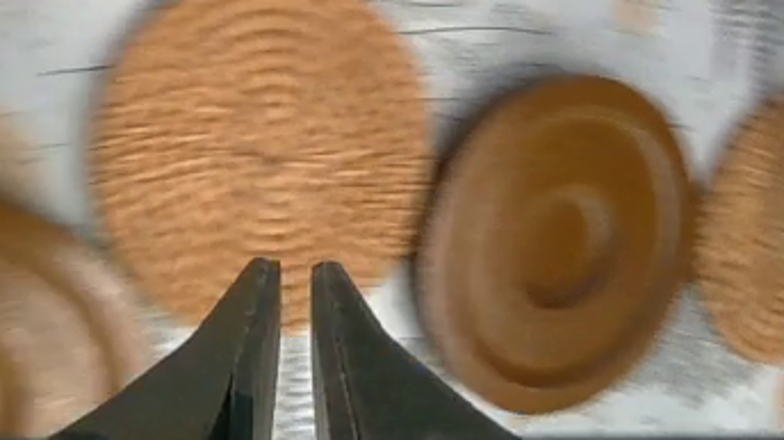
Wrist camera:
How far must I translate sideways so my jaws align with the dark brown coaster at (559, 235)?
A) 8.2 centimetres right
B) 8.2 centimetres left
A)
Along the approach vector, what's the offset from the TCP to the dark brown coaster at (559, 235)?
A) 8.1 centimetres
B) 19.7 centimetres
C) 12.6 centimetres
A)
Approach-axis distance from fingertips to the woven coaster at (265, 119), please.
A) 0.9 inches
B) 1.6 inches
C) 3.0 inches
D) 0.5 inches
C)
